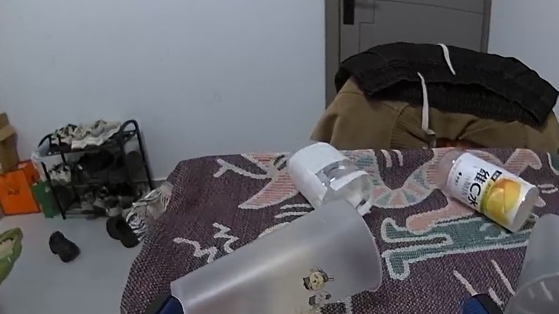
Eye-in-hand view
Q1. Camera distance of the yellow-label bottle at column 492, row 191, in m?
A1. The yellow-label bottle at column 492, row 191 sits about 0.350 meters away.

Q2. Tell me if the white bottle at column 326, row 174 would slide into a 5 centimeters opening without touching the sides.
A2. nope

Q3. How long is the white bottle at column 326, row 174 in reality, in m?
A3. Around 0.109 meters long.

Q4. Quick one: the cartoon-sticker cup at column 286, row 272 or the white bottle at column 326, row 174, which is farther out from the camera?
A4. It would be the white bottle.

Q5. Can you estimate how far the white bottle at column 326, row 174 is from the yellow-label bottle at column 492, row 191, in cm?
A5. Straight line: 19.2 centimeters.

